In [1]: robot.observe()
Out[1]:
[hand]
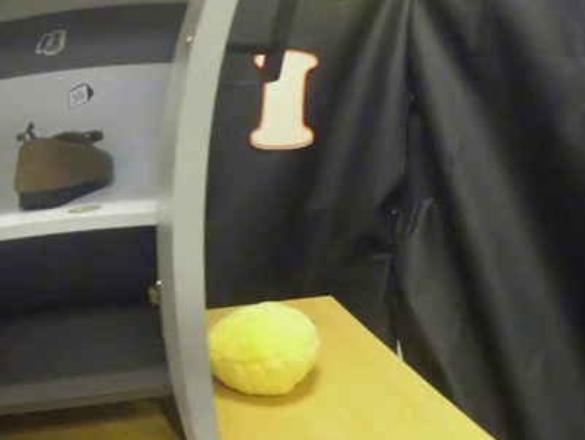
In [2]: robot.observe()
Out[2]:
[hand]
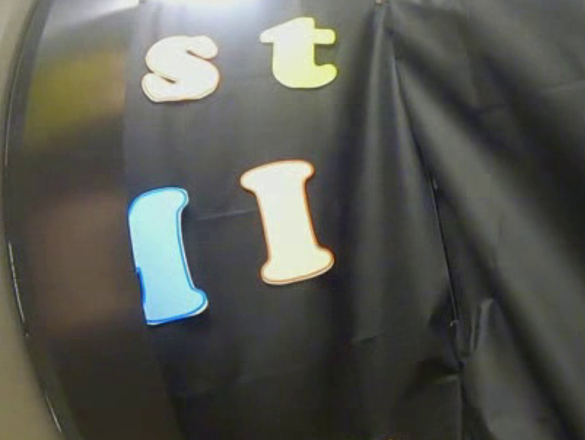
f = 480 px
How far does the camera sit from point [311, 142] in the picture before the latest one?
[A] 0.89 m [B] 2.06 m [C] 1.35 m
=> [C] 1.35 m
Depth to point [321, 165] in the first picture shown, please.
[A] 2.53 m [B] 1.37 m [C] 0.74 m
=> [B] 1.37 m
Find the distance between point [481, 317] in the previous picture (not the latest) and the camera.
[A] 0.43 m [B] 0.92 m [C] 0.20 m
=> [B] 0.92 m
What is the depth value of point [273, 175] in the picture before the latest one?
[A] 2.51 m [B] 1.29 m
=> [B] 1.29 m
